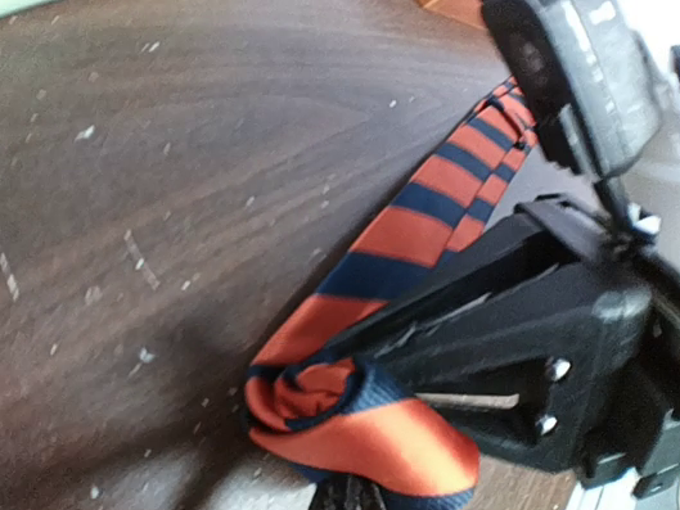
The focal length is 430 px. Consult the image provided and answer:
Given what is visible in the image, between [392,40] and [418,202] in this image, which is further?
[392,40]

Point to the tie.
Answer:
(342,416)

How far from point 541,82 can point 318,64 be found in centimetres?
13.1

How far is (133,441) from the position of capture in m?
0.097

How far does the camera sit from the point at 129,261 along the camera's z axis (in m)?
0.112

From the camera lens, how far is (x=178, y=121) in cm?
13.7

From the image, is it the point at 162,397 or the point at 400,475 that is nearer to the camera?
the point at 400,475

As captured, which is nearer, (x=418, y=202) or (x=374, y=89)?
(x=418, y=202)

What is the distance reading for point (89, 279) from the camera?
103mm

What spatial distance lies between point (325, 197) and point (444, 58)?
0.195 metres

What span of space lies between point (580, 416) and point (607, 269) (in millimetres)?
41

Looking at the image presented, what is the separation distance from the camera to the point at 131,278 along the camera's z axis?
0.365 ft

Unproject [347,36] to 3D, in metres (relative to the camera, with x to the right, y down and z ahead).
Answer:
(0.004, -0.122, 0.220)

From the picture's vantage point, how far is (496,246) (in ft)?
0.416

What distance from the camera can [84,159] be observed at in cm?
11.1

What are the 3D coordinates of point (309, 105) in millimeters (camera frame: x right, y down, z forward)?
(-13, -65, 181)

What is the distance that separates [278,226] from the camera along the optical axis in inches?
5.91
